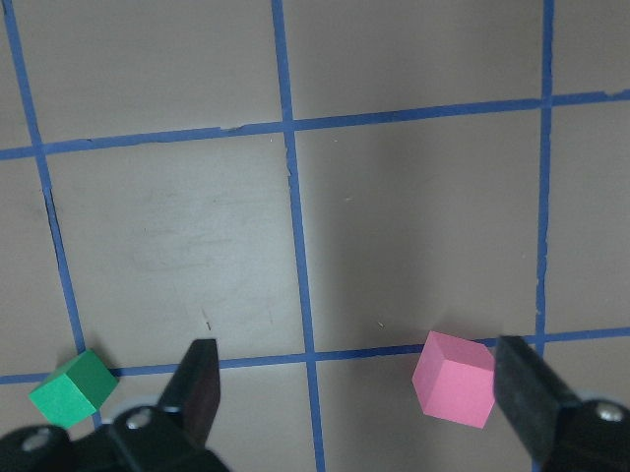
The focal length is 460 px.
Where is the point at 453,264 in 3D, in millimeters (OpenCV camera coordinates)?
(129, 29, 456)

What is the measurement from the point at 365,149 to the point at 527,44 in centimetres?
17.0

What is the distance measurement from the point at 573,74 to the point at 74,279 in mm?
516

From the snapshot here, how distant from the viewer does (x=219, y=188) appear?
440 millimetres

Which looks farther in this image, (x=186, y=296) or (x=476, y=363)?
(x=186, y=296)

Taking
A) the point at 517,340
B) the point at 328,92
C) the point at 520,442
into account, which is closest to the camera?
the point at 517,340

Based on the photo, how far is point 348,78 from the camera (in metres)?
0.42

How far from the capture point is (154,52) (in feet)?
1.35

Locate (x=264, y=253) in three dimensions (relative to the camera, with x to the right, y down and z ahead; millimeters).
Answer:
(-58, 19, 455)

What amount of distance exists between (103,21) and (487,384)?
1.557 feet

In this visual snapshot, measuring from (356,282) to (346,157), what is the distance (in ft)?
0.41

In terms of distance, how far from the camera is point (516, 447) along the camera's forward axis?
1.654 feet

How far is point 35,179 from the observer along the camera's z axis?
1.440 ft

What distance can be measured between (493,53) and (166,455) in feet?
1.40

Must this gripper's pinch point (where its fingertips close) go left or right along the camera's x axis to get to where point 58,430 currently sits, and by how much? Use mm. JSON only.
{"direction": "left", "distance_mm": 67}

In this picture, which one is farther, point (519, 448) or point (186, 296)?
point (519, 448)

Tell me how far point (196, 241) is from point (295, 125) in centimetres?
14.9

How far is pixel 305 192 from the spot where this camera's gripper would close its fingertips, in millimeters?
294

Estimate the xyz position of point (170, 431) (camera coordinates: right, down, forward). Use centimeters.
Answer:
(-3.2, 4.1, 9.6)

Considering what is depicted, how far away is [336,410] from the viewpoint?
49.4cm

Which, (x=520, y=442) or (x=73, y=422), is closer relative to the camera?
(x=73, y=422)

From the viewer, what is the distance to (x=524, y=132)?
1.403 ft

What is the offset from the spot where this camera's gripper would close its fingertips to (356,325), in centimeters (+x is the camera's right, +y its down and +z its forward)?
(2.3, 5.5, 31.3)

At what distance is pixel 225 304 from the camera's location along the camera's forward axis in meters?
0.47

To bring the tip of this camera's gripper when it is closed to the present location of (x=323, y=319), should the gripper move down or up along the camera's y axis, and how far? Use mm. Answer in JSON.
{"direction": "down", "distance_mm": 48}

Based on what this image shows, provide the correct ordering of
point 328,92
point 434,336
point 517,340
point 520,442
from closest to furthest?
point 517,340 → point 328,92 → point 434,336 → point 520,442

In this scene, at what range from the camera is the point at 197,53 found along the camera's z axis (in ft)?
1.35
